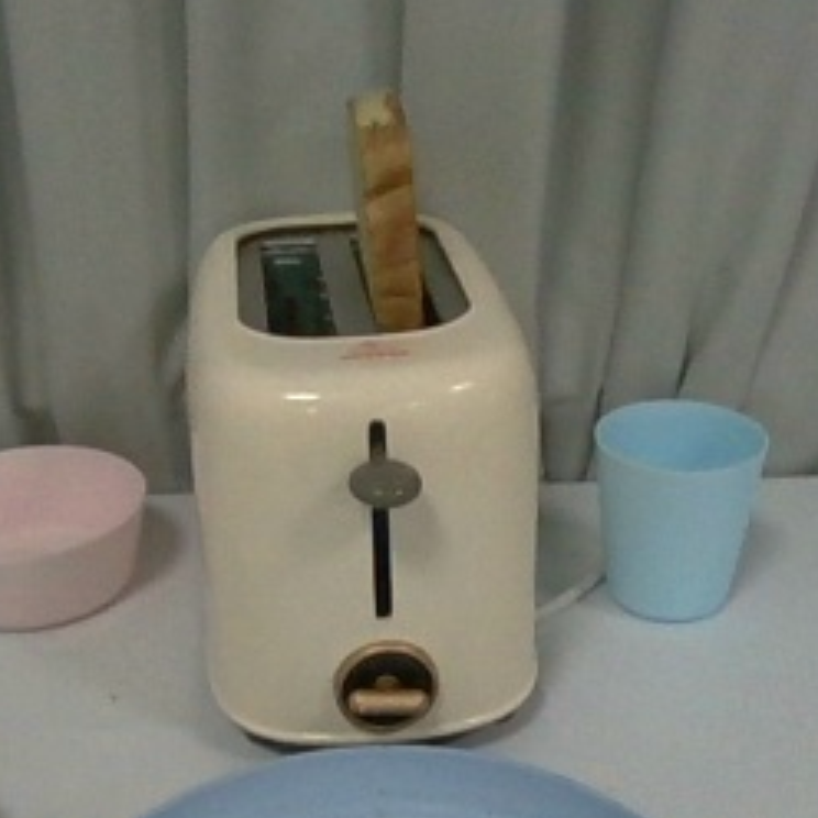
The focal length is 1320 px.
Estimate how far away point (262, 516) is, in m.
0.469
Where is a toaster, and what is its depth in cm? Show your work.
Pixel: (364, 453)
Opposite edges: (197, 490), (539, 465)
Size in the image = sqrt((539 - 197)^2 + (490 - 465)^2) = 343 px
Physical size: about 12.6 cm
Depth = focal length * physical size / size in the image = 1320 * 12.6 / 343 = 48.5 cm
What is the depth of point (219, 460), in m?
0.472
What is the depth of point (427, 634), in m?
0.490
